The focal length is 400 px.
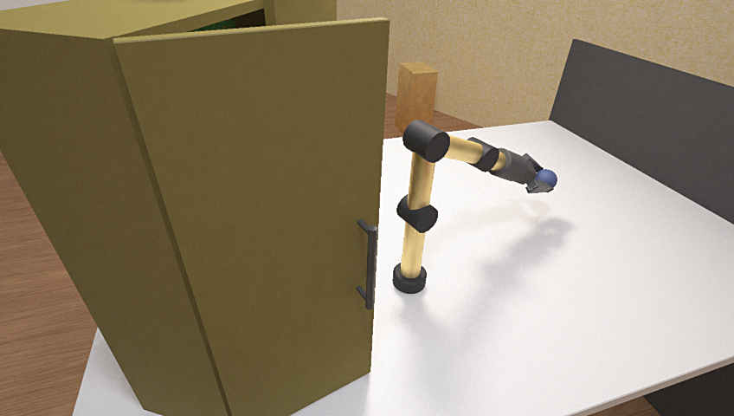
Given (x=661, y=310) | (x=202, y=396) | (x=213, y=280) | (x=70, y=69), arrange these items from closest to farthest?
(x=70, y=69)
(x=213, y=280)
(x=202, y=396)
(x=661, y=310)

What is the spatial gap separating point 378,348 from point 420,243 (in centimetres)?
21.7

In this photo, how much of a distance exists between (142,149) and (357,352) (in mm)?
457

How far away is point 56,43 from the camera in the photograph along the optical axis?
0.293 meters

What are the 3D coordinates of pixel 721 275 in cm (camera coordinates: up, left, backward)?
(-15.9, -83.8, -93.7)

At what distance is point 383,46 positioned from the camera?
15.30 inches

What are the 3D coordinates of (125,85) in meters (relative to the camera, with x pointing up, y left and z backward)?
(0.094, 0.186, -0.305)

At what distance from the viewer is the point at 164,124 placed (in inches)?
12.59

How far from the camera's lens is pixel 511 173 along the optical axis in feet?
2.939

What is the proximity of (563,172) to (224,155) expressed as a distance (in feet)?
4.091

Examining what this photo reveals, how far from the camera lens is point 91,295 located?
0.484 m

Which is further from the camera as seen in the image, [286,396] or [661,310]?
[661,310]

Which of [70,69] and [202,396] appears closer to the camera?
[70,69]

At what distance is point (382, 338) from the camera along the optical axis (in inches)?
30.15

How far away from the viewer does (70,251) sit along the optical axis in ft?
1.449

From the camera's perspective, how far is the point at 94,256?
0.435 metres

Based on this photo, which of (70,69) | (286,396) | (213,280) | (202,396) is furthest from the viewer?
(286,396)

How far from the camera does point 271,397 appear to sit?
1.919ft

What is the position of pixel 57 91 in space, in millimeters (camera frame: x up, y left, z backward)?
(93, 248, -318)

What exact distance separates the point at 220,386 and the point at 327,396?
0.203 metres

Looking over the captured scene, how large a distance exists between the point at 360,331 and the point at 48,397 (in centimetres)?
145.6

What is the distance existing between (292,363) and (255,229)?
253mm
